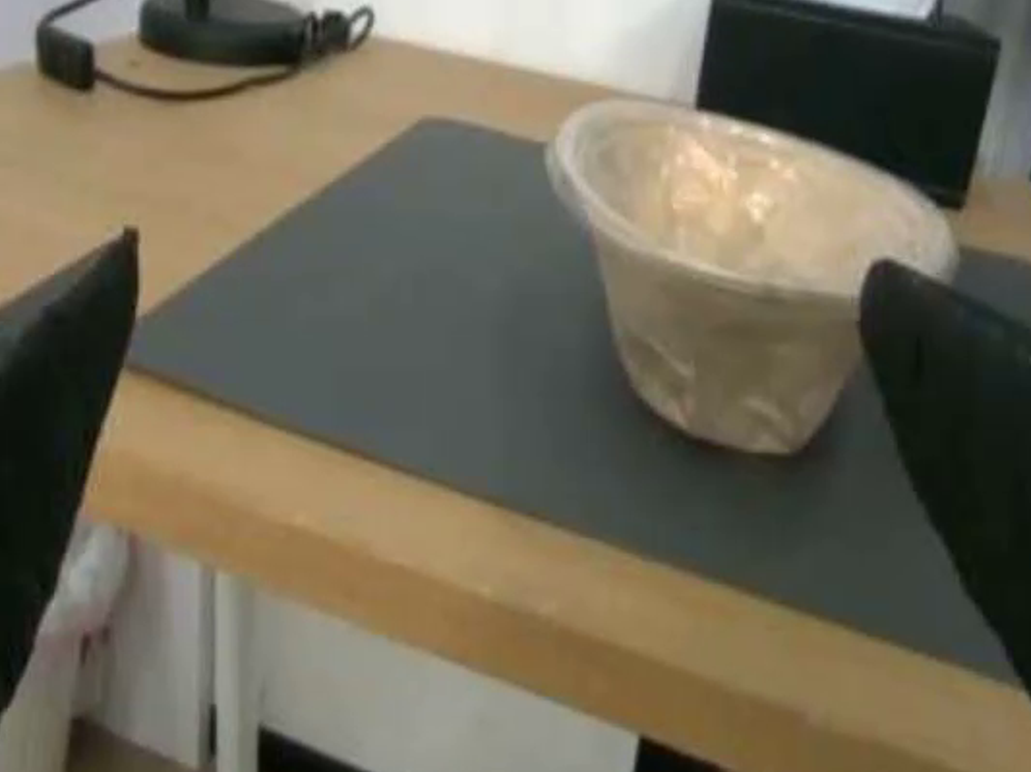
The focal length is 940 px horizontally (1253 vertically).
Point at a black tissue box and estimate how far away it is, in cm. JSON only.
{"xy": [886, 89], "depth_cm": 67.0}
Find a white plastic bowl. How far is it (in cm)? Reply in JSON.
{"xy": [737, 235], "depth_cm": 43.0}
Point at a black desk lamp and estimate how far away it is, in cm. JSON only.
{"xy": [196, 22], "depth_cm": 76.7}
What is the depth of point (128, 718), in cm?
126.5
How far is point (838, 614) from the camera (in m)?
0.283
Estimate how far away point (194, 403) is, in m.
0.343
